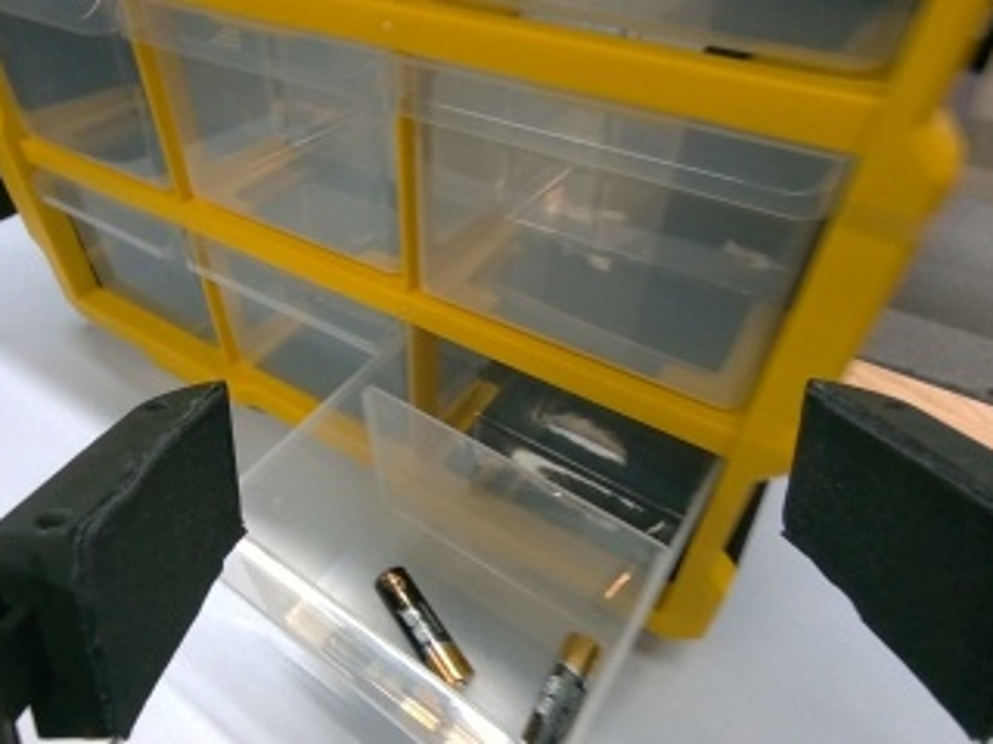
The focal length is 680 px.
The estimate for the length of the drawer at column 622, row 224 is 4.4 inches.
